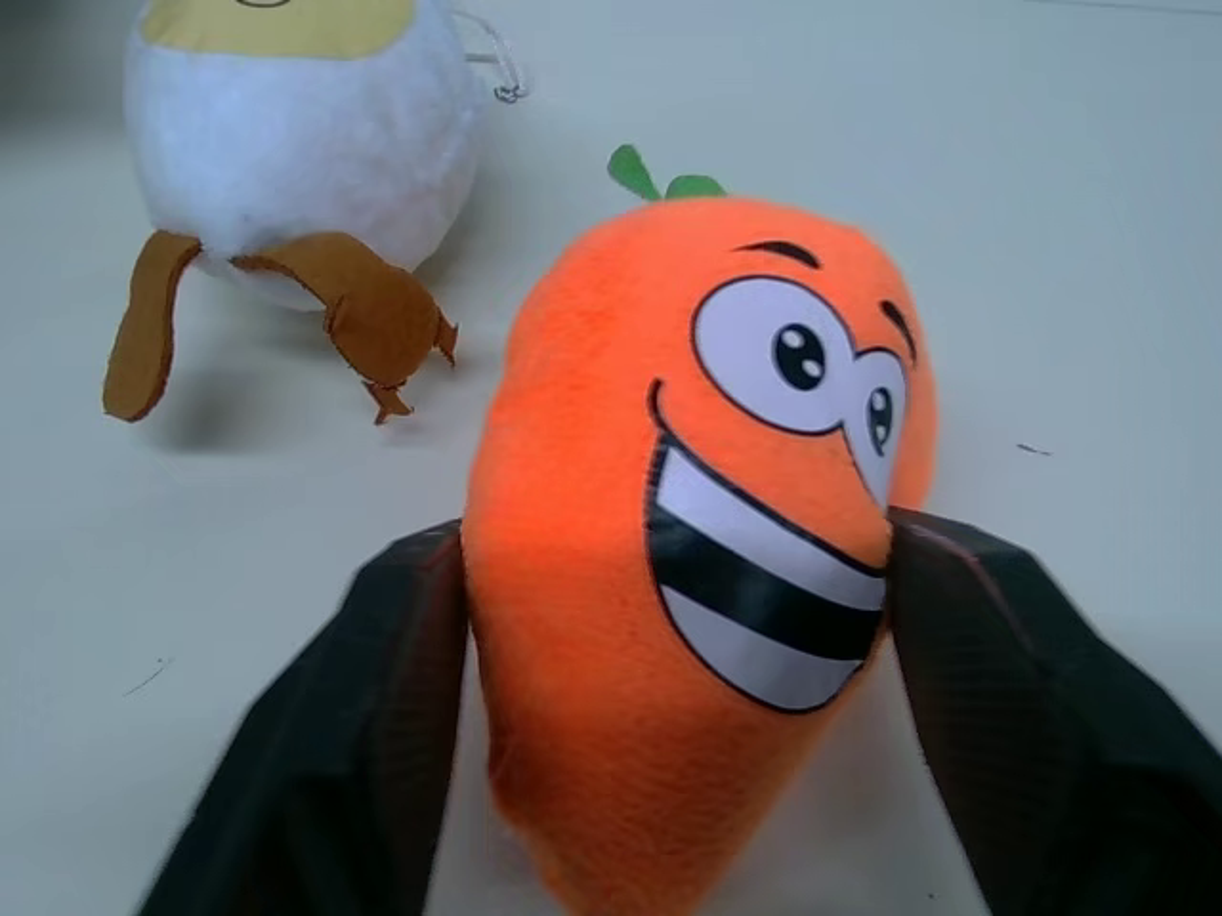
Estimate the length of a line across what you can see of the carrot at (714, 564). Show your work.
Physical size ≈ 5.2 cm
Edge pixels: (471, 490), (885, 617)
Size in the image = √((885 − 471)² + (617 − 490)²) = 433 px
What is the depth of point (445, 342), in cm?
15.0
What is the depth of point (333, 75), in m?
0.12
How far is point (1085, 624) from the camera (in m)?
0.07
